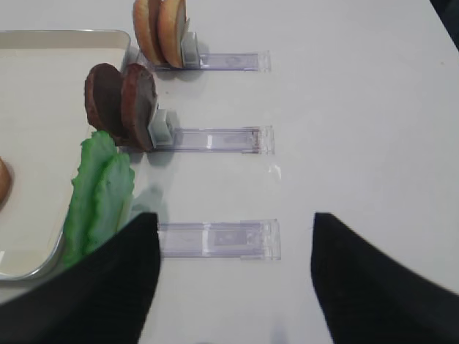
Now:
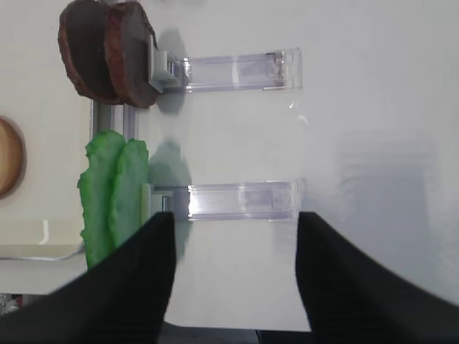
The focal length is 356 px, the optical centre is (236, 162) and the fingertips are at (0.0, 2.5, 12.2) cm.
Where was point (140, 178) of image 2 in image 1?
[124, 193]
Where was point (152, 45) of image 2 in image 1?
[155, 108]
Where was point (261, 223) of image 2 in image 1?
[233, 261]
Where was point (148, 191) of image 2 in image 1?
[129, 206]
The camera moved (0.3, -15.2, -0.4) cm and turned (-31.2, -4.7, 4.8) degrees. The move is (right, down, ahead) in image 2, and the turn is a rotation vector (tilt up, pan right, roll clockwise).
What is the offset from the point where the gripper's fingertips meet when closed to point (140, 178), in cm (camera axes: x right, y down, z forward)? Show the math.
In image 1: (124, 193)
Lens distortion: small
Corrected for the turn = (124, 193) rotated by (31.2, 4.7, -4.8) degrees = (141, -2)
Disparity in y = -2 - 178 = -180 px
Pixels from centre = -2 - 162 = -164 px
Depth = (focal length · move down - pixels from centre · move ahead) / disparity = (356 · (-15.2) - (-164) · (-0.4)) / (-180) = (-5411.2 - 65.6) / (-180) = -5476.8 / (-180) = 30.4 cm
Right of the camera = (x - centre x) · depth / focal length = (140 - 236) · 30.4 / 356 = -8.2 cm
Down from the camera = (y - centre y) · depth / focal length = (178 - 162) · 30.4 / 356 = 1.4 cm
Offset = (right, down, depth) - fingertips = (-8.2, 1.4, 30.4) - (0.0, 2.5, 12.2) = (-8.2, -1.1, 18.2) cm
Between the fingers? no
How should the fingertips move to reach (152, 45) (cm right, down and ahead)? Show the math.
In image 1: (155, 108)
Lens distortion: small
Corrected for the turn = (155, 108) rotated by (31.2, 4.7, -4.8) degrees = (153, -122)
Disparity in y = -122 - 45 = -167 px
Pixels from centre = -122 - 162 = -284 px
Depth = (focal length · move down - pixels from centre · move ahead) / disparity = (356 · (-15.2) - (-284) · (-0.4)) / (-167) = (-5411.2 - 113.6) / (-167) = -5524.8 / (-167) = 33.1 cm
Right of the camera ≈ -7.7 cm
Down from the camera ≈ -10.7 cm
Offset = (right, down, depth) - fingertips = (-7.7, -10.7, 33.1) - (0.0, 2.5, 12.2) = (-7.7, -13.2, 20.9) cm
Between the fingers? no
